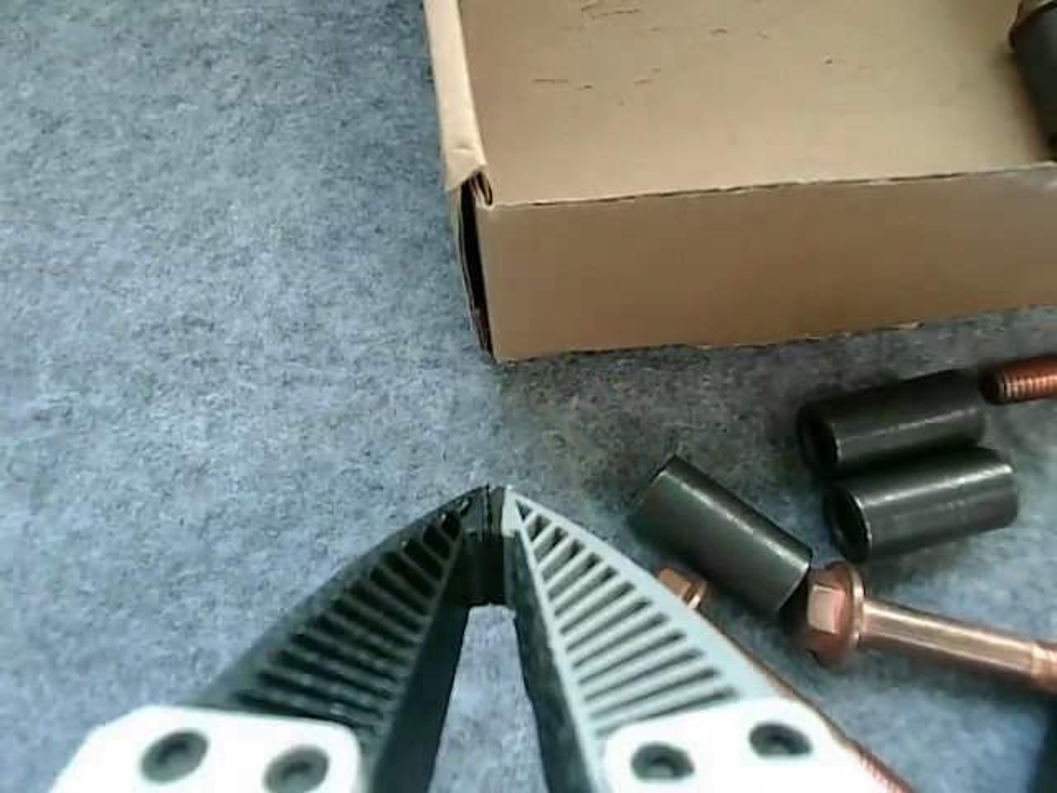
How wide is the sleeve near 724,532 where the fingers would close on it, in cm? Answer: 1.7
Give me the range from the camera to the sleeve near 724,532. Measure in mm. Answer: 147
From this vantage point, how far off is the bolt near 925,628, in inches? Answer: 5.6
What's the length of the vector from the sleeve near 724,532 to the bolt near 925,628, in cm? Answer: 4.2
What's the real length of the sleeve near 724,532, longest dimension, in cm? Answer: 3.3
